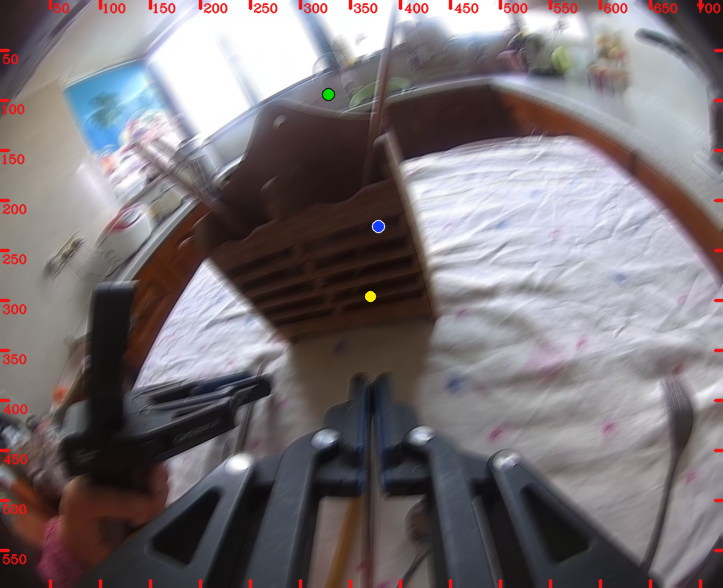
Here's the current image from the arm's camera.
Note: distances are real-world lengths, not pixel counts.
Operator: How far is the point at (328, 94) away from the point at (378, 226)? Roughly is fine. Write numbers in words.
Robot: one hundred seventy-four centimetres
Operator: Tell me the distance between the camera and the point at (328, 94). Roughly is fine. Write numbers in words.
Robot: one hundred thirty-two centimetres
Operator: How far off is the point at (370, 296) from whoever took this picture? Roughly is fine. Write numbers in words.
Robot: nineteen centimetres
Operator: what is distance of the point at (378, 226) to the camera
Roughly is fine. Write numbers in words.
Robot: fifteen centimetres
